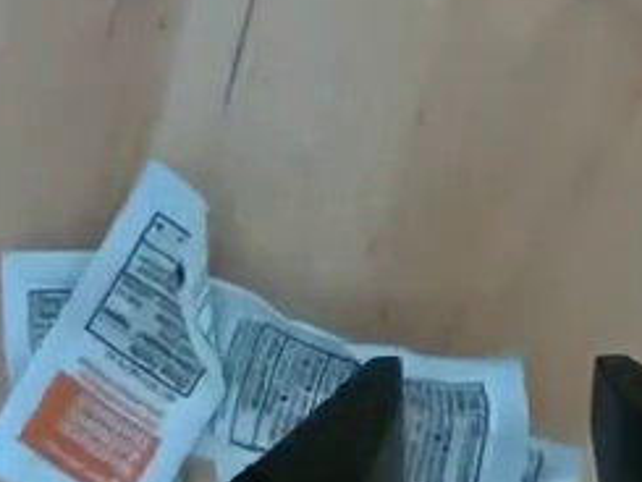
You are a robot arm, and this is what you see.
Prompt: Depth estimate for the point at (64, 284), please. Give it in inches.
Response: 6.1

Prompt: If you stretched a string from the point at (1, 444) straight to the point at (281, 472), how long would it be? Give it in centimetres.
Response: 9.8

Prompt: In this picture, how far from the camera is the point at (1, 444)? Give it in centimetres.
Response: 15.6

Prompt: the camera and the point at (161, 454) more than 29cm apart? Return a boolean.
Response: false

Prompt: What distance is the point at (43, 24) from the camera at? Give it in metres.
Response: 0.160

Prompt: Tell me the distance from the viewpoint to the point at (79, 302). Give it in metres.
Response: 0.154

